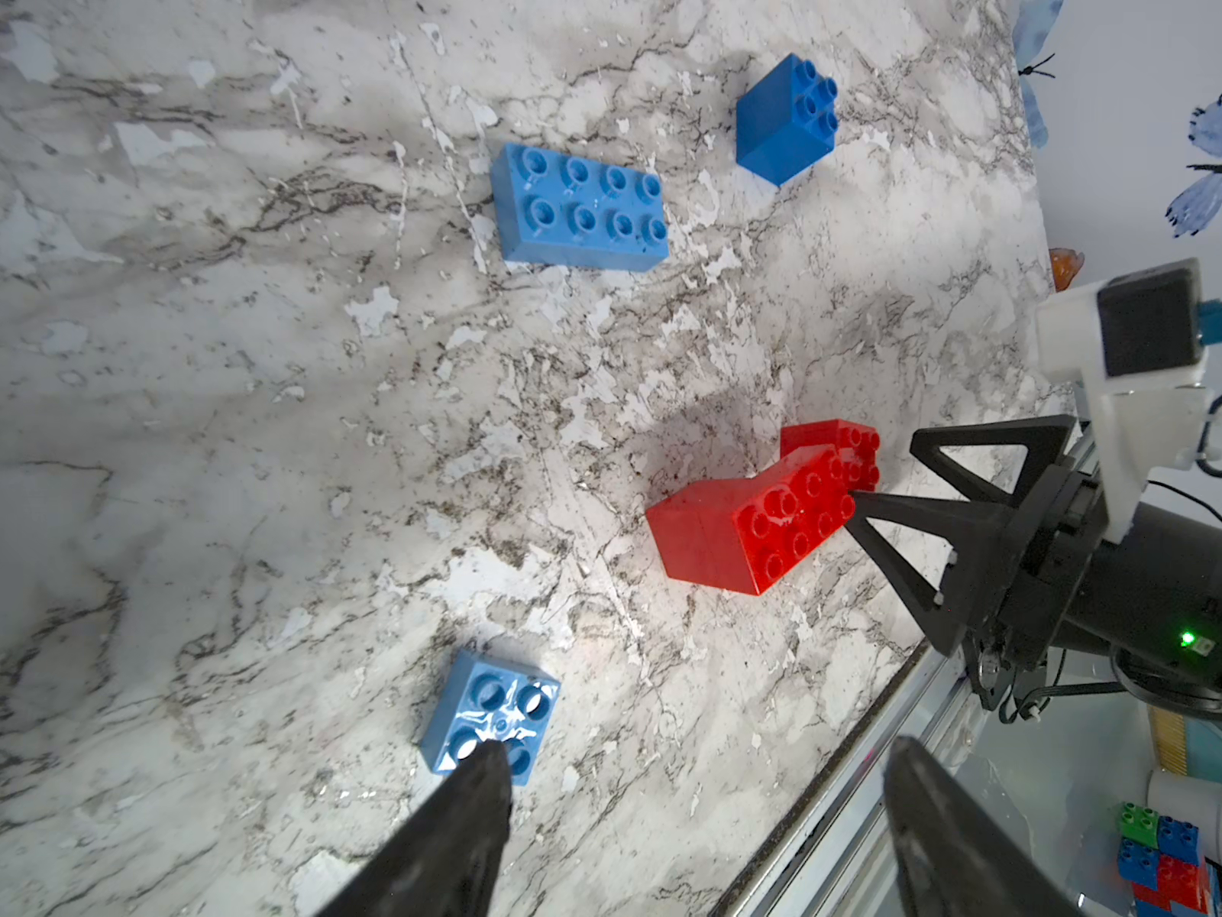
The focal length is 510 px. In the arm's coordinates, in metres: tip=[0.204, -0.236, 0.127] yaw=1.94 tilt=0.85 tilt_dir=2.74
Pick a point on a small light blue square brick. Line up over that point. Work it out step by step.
Small light blue square brick: at (496, 701)
Where the gripper would land: (488, 645)
Gap right in the image ≈ -0.003 m
Gap up in the image ≈ -0.013 m
Image right, in the arm's axes = (cos(yaw), sin(yaw)) = (cos(1.94), sin(1.94)) = (-0.361, 0.933)
Image up, in the arm's axes = (-sin(yaw), cos(yaw)) = (-0.933, -0.361)
Move = gap right · image right + gap up · image up = -0.003 · (-0.361, 0.933) + (-0.013) · (-0.933, -0.361) = (0.013, 0.002) m
New position = tip + move = (0.204, -0.236) + (0.013, 0.002) = (0.217, -0.234) m
Distance to move = √(0.013² + 0.002²) = 0.013 m
Lined up before moving (within 0.02 m)? 0.013 < 0.02, so yes
